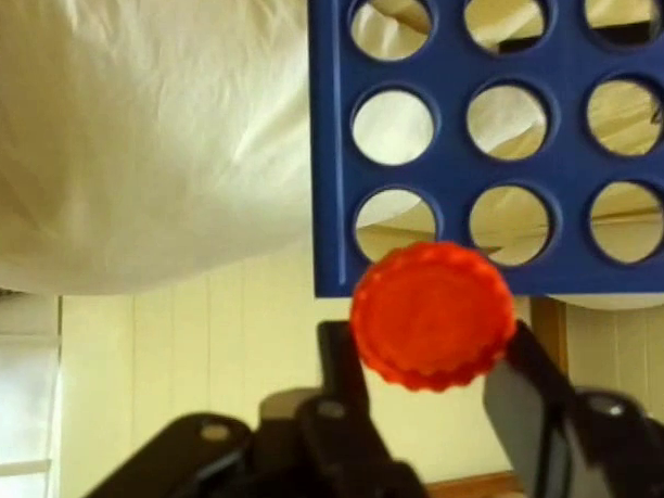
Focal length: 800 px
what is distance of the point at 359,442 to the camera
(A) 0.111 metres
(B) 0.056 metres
(A)
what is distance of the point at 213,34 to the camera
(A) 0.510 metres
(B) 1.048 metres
(A)
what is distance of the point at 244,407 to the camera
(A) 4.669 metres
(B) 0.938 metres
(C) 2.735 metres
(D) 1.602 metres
(D)
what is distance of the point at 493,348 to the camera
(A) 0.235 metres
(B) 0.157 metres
(B)
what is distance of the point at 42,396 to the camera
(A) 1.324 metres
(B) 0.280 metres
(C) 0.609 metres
(A)
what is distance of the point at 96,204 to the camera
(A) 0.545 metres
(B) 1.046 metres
(A)
